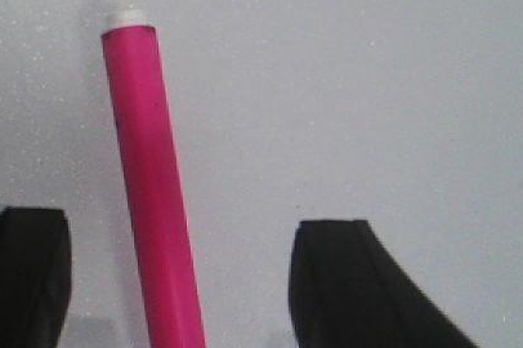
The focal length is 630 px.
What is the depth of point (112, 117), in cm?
18.5
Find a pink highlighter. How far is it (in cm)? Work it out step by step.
Position in the image: (129, 39)
Opposite edges: (134, 235), (185, 227)
Size in pixels = sqrt((185 - 134)^2 + (235 - 227)^2) = 52 px
Real size ≈ 1.4 cm
Distance = focal length * real size / size in pixels = 630 * 1.4 / 52 = 17.0 cm
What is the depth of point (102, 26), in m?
0.187
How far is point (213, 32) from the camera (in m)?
0.192
